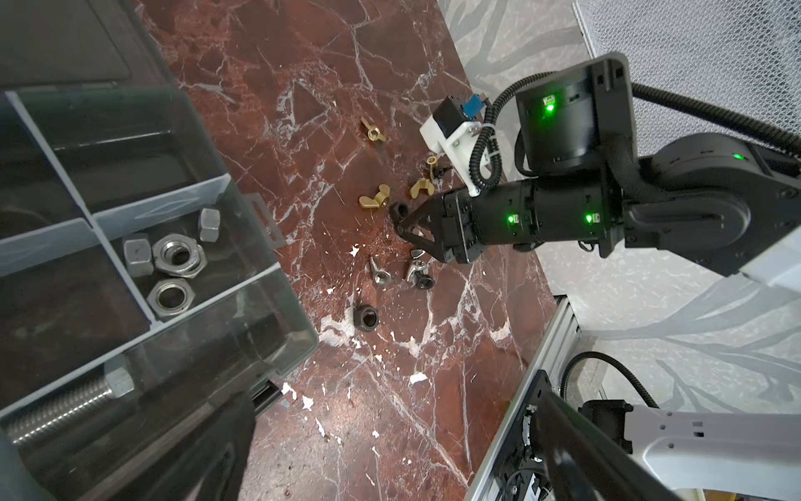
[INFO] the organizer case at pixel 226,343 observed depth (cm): 22
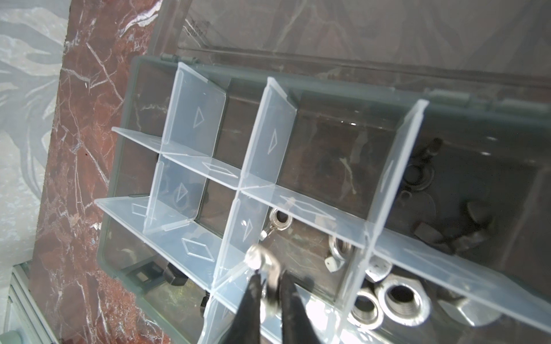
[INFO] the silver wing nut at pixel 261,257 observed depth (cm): 10
